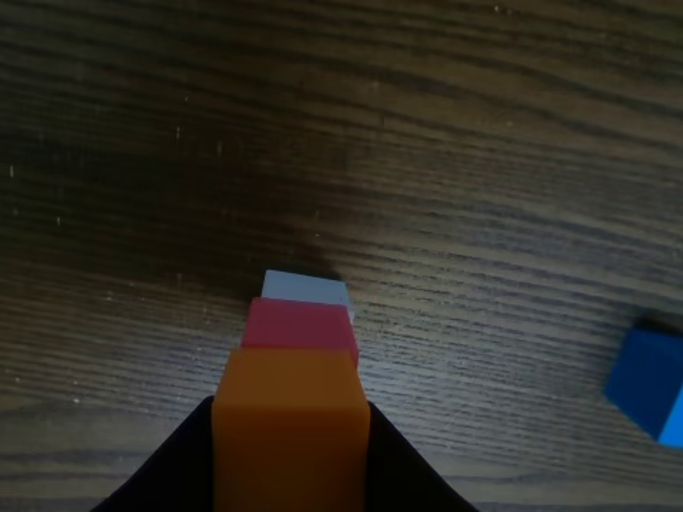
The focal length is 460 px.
sideways move to the blue cube at (680, 394)	0.111 m to the right.
the orange cube at (292, 424) position wrt fingertips	0.002 m to the right / 0.017 m up / 0.015 m back.
forward reach from the fingertips to the pale grey cube at (305, 289)	0.049 m.
Up/down to aim the gripper at the red cube at (300, 326) (camera frame)	Up.
the pale grey cube at (305, 289) in-plane TCP correction	0.003 m to the right / 0.004 m up.
sideways alignment to the red cube at (300, 326)	0.003 m to the right.
